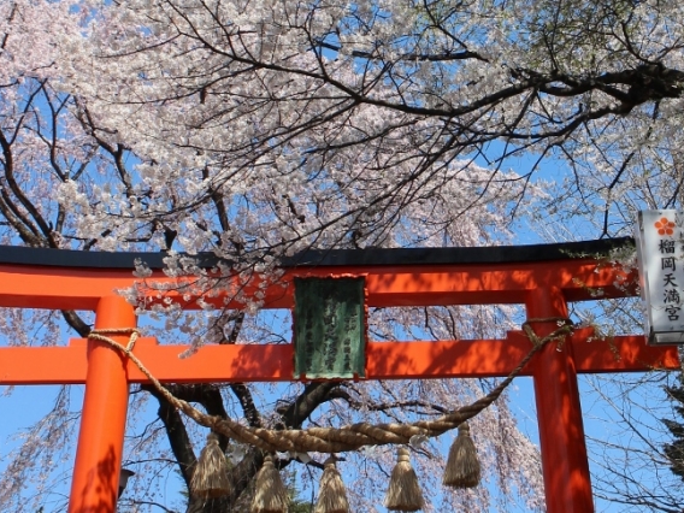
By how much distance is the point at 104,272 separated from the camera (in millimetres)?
5291

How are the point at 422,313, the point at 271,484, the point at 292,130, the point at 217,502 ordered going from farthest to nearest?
1. the point at 422,313
2. the point at 217,502
3. the point at 271,484
4. the point at 292,130

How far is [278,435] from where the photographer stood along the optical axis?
16.0 ft

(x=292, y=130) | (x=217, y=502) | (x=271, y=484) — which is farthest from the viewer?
(x=217, y=502)

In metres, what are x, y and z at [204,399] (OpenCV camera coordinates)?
(-1.16, 1.20, 7.10)

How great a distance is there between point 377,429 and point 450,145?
66.5 inches

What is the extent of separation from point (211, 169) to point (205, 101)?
29.3 inches

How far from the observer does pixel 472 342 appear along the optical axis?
17.2 feet

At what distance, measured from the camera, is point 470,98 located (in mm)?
4579

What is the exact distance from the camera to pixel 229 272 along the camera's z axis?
5038mm

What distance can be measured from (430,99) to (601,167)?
60.9 inches

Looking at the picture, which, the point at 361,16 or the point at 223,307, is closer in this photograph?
the point at 361,16

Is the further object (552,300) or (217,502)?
(217,502)

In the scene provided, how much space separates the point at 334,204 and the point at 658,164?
3.80m

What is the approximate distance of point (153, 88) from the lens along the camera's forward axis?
584 cm

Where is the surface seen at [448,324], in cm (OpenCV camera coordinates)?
(104, 66, 820)

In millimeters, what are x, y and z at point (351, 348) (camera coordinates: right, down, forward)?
(56, 570, 5211)

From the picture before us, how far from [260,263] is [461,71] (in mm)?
1583

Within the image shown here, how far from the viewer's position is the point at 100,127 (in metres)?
8.23

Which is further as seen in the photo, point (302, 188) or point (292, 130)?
point (302, 188)

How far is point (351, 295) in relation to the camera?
531cm

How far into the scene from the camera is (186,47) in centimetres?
477

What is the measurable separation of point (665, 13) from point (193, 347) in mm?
3104
